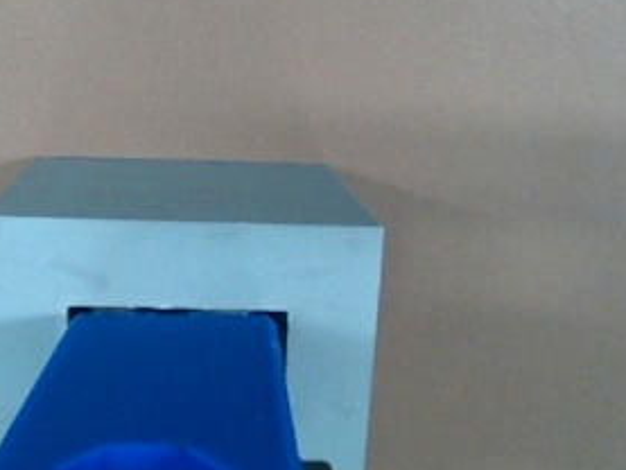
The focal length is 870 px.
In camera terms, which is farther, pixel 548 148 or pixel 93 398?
pixel 548 148

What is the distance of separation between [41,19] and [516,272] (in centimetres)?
16.9

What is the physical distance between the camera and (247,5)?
25.6 cm

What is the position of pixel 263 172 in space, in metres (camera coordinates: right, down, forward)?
(-0.015, -0.018, 0.254)

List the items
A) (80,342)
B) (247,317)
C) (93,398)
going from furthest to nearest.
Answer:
(247,317)
(80,342)
(93,398)

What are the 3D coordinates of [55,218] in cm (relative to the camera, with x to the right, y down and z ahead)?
(-5.6, -0.4, 18.6)

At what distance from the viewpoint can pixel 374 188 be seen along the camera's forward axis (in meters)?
0.276

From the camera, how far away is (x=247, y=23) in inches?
10.12

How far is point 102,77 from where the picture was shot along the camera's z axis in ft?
0.835

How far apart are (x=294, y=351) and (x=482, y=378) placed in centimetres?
11.7

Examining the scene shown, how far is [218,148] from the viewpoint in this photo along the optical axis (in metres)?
0.266

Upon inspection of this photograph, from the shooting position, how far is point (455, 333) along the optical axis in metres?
0.293

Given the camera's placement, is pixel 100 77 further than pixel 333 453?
Yes

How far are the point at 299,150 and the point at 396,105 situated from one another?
33mm

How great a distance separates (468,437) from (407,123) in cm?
11.0

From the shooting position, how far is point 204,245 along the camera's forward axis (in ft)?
0.627

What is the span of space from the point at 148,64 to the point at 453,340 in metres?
0.133

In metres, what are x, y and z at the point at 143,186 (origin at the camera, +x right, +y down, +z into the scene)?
(-0.045, -0.013, 0.225)

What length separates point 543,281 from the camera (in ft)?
0.961

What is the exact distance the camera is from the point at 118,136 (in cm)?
26.0

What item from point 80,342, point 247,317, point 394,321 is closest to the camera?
point 80,342

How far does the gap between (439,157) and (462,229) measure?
0.082 ft
